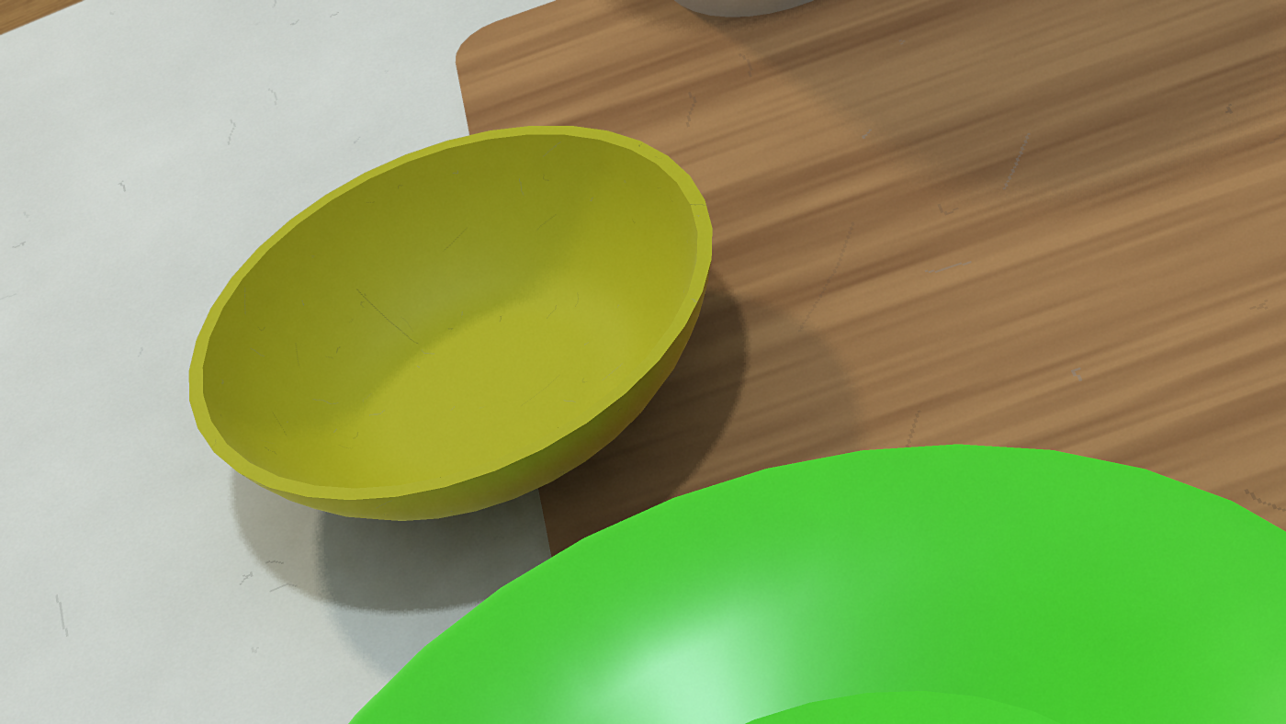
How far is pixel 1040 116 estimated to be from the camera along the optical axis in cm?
59.4

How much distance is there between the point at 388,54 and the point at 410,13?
0.017 m

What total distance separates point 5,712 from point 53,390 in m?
0.099

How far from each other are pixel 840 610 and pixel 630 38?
0.699 ft

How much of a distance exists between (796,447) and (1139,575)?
0.296 feet

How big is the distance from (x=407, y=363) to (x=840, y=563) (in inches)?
5.17

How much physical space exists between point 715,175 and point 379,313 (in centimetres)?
7.9

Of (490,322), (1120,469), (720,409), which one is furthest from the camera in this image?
(490,322)

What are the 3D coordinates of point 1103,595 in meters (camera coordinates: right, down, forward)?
(0.077, 0.039, 0.471)

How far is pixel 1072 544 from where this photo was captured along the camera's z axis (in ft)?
1.569

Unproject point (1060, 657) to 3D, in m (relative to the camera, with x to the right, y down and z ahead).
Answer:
(0.070, 0.049, 0.470)

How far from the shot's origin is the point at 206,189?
67.1 centimetres

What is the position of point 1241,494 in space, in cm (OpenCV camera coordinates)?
(10.5, 2.3, 49.6)

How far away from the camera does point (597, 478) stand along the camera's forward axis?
1.805 ft

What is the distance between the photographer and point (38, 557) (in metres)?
0.586

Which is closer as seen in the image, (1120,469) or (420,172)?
(1120,469)

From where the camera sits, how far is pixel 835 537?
49.7cm

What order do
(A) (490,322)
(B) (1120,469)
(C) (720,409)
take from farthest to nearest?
(A) (490,322) > (C) (720,409) > (B) (1120,469)

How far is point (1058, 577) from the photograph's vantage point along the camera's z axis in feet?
1.564

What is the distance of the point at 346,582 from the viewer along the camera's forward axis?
0.551 m

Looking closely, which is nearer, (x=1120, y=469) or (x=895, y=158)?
(x=1120, y=469)

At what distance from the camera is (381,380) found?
1.925 ft
